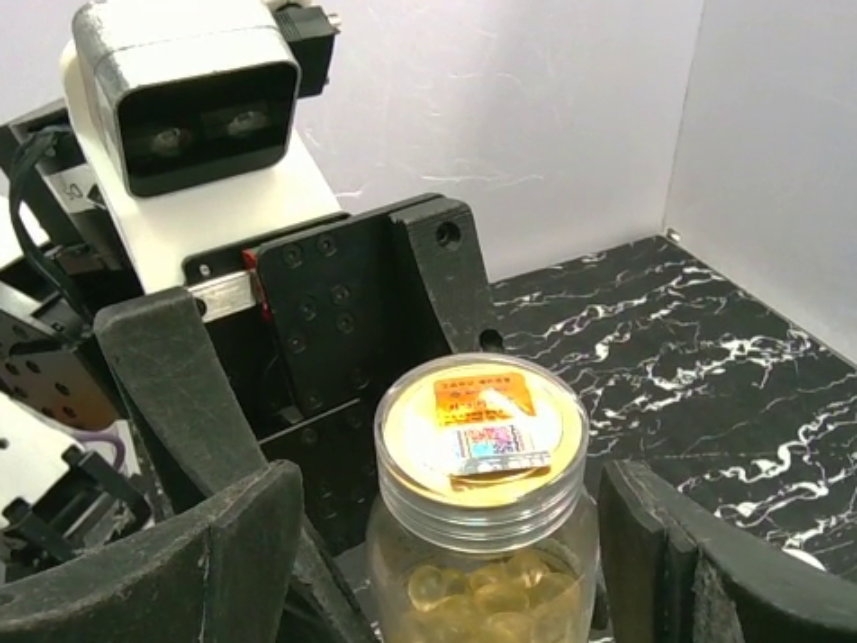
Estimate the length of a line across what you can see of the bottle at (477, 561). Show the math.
Real size ≈ 4.6 cm
Edge pixels: (369, 561), (596, 561)
Size in the image = 596 - 369 = 227 px
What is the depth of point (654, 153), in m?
0.939
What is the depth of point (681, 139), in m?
0.939
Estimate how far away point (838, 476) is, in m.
0.652
